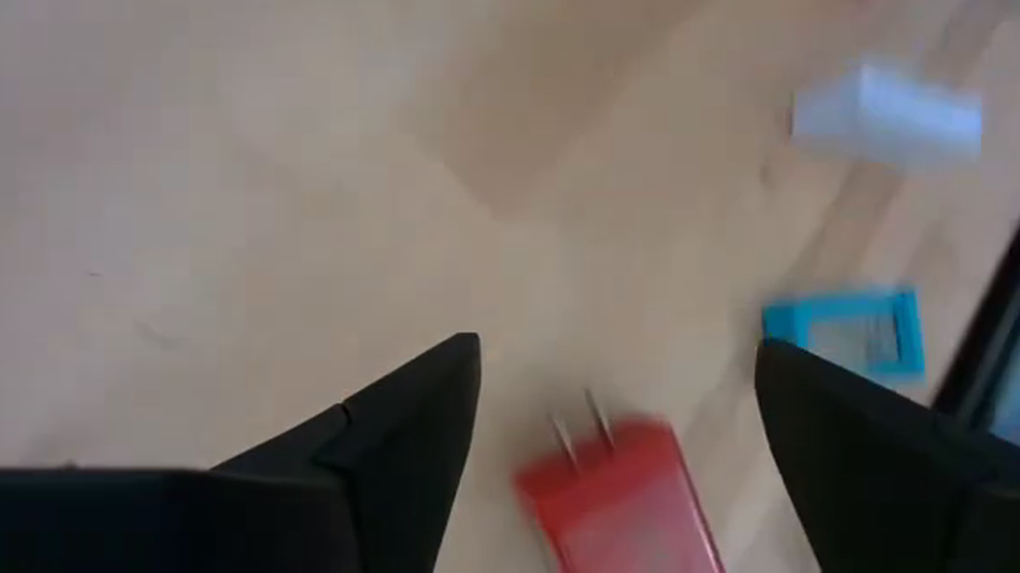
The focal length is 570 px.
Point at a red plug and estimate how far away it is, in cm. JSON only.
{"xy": [605, 490], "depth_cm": 15.8}
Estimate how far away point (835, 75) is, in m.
0.243
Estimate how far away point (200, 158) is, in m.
0.153
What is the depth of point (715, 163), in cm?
21.5
